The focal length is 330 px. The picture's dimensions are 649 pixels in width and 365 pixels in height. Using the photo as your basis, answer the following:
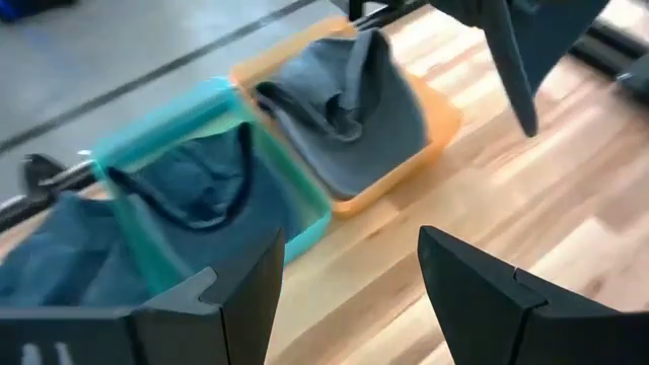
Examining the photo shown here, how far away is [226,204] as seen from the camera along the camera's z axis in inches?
15.26

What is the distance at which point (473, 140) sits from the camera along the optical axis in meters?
0.444

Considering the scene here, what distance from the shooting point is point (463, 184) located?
41.4 centimetres

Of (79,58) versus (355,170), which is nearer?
(355,170)

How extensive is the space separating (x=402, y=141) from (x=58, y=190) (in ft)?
1.461

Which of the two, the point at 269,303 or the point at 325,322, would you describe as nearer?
the point at 269,303

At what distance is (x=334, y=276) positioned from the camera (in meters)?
0.366

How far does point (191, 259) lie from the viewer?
322 mm

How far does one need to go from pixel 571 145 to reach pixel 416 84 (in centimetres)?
22.5

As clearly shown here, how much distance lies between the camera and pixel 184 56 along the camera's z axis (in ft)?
6.018

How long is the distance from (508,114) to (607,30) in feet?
0.825

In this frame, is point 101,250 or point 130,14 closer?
point 101,250

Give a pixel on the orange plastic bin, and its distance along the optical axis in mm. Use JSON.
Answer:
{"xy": [406, 152], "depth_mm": 403}

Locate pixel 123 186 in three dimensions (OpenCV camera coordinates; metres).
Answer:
(-0.216, 0.001, 0.346)

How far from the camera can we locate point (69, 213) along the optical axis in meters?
0.355

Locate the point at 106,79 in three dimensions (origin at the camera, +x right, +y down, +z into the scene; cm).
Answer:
(-120.2, -57.8, 177.7)

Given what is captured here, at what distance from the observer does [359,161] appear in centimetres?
39.9

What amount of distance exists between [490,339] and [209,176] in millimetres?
384
